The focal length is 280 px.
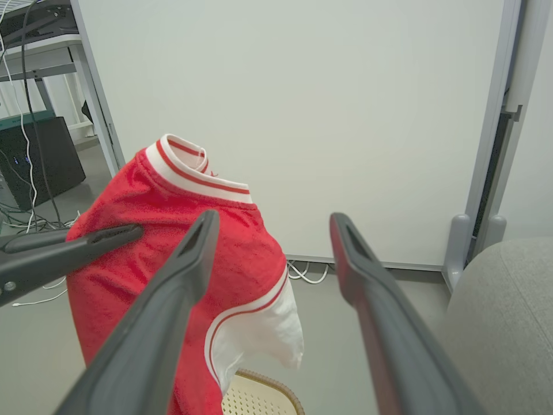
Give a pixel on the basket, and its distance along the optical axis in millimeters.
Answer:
(256, 397), 483 millimeters

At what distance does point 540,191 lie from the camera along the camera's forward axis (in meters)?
0.64

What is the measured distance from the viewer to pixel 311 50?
62.1 centimetres

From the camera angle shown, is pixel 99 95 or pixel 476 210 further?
pixel 99 95

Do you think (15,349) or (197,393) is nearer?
(197,393)

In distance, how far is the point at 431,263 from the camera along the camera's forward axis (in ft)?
2.60

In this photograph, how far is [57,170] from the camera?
188.9 cm

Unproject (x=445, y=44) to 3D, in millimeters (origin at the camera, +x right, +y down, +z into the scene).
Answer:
(343, -332, 555)

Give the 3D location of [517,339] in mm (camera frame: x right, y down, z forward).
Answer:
(277, 152, 311)

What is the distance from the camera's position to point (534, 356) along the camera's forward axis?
0.28m

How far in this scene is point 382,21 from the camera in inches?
22.20

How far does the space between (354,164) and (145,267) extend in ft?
2.06

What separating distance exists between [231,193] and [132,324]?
0.14 metres

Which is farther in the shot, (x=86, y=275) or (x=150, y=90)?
(x=150, y=90)

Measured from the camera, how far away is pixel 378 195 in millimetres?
738

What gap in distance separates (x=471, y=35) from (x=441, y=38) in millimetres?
55

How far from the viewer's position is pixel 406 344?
5.8 centimetres

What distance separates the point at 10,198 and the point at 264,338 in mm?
1999
